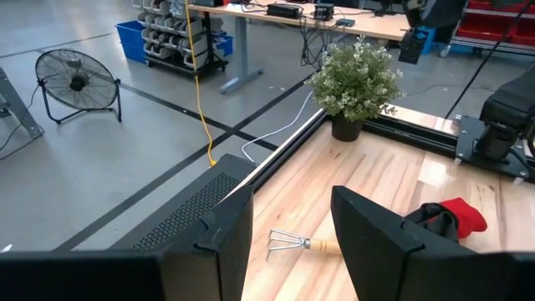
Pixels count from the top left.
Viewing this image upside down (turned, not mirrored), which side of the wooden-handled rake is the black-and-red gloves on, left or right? Left
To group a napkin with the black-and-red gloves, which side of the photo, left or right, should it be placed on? Right
